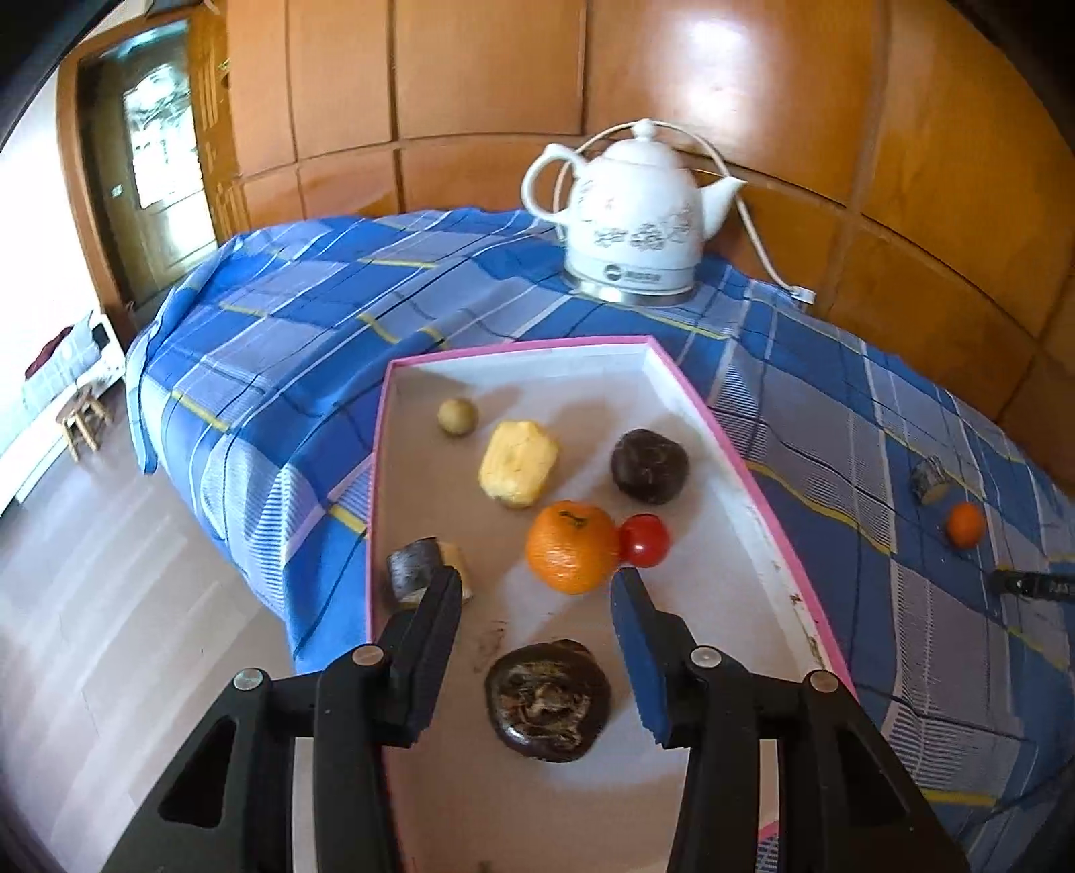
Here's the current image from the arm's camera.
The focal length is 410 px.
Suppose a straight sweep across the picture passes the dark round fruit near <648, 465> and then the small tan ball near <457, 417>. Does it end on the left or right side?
left

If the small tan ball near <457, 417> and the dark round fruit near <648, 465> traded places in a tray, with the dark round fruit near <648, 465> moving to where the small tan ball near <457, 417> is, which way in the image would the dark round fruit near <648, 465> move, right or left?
left

